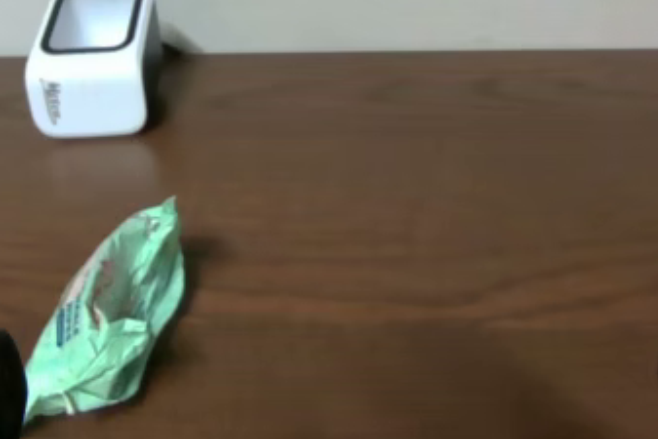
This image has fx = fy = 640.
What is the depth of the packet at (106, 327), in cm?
28.9
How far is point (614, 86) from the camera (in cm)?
52.4
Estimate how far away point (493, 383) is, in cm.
28.4
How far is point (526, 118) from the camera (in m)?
0.486
